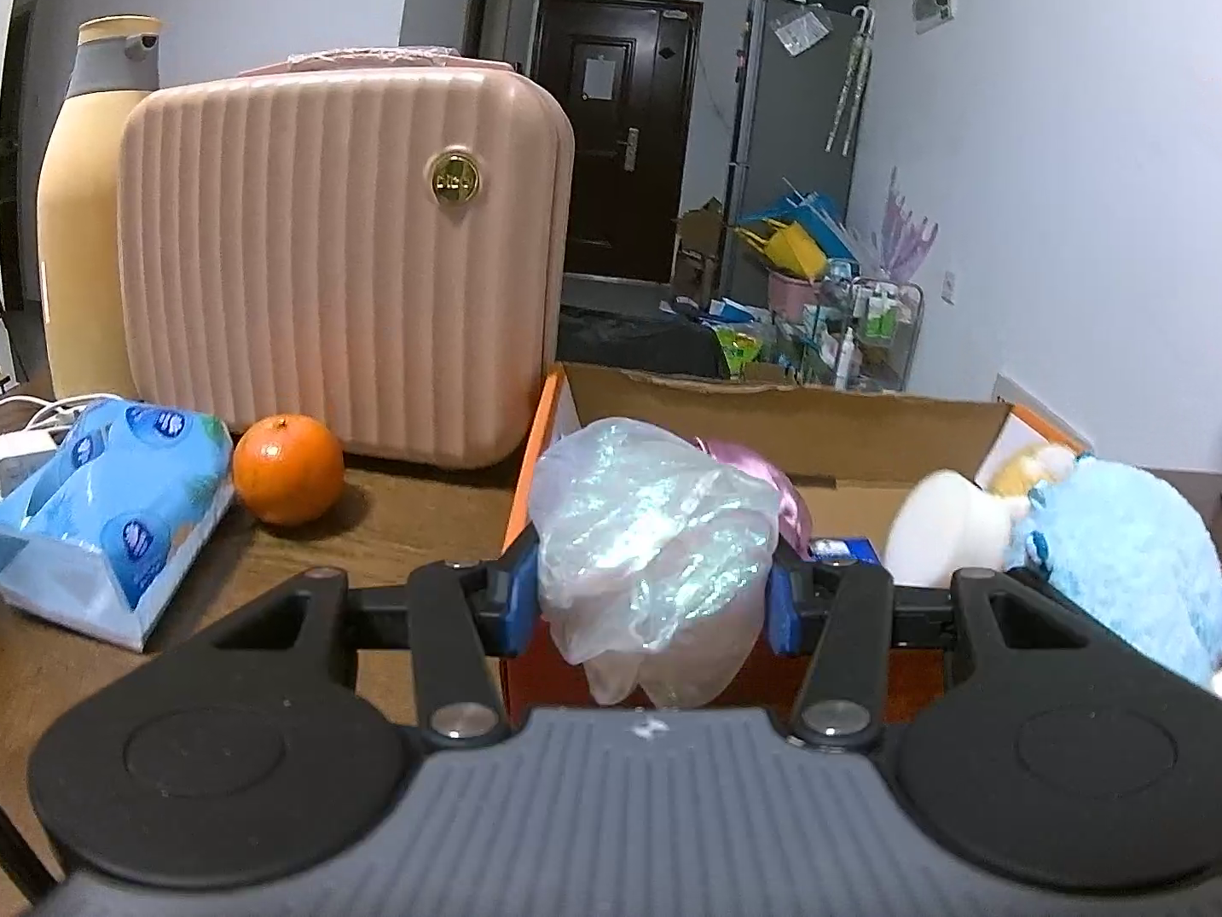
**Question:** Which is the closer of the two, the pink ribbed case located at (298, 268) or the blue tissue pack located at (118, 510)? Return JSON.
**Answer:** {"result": "blue tissue pack"}

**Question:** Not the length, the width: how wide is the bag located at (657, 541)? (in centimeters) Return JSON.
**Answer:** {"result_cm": 4.4}

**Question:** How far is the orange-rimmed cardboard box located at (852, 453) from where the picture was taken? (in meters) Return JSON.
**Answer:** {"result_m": 0.406}

